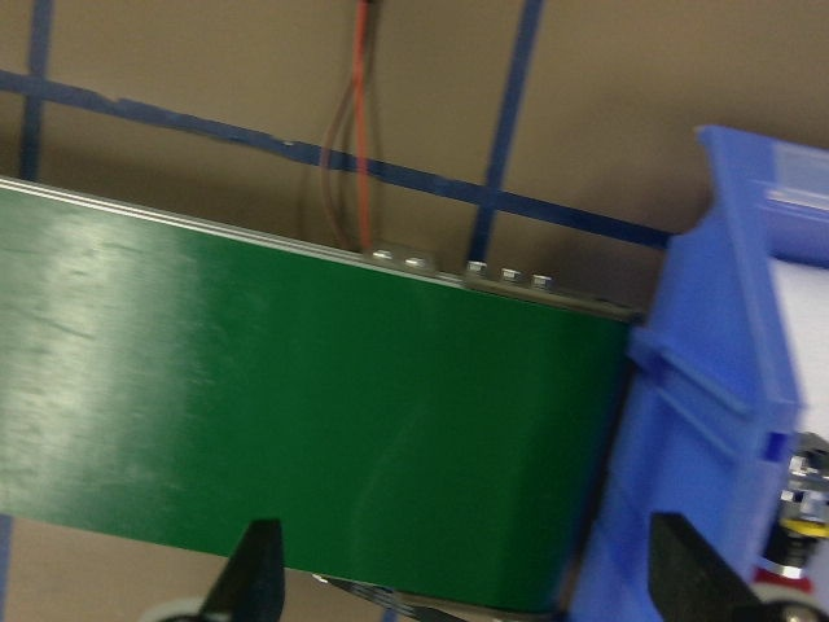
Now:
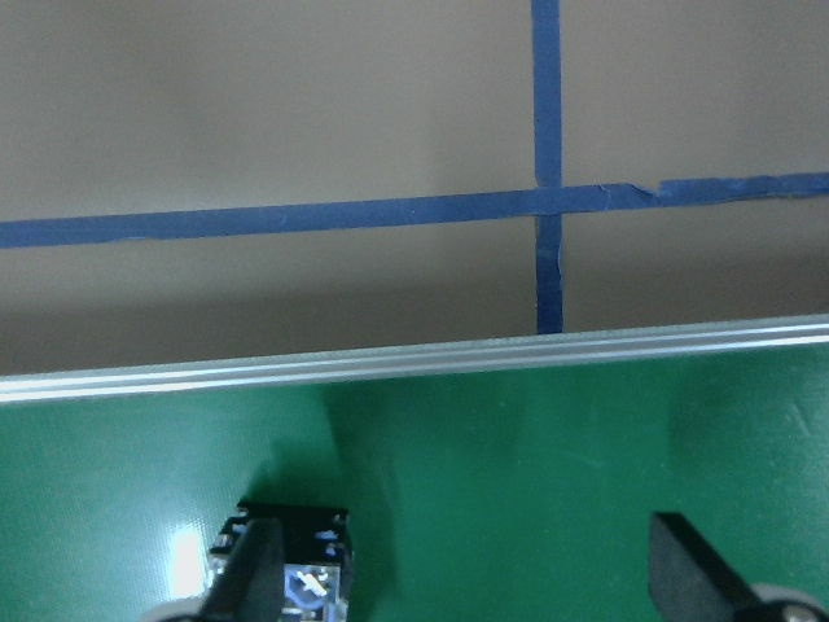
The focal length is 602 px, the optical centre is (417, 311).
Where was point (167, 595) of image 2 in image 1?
out of view
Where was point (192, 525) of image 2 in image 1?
out of view
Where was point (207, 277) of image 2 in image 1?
out of view
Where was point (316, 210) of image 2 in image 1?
out of view
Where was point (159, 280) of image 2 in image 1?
out of view
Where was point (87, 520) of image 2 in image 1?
out of view
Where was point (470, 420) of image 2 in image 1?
out of view
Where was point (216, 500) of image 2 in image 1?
out of view
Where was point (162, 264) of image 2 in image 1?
out of view
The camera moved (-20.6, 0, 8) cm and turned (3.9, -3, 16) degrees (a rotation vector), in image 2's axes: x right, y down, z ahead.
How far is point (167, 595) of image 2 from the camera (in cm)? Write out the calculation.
Match in image 1: out of view, so can't triangulate
Depth by eye ≈ 18.0 cm
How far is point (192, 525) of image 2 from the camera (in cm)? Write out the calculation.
Match in image 1: out of view, so can't triangulate
Depth by eye ≈ 17.7 cm
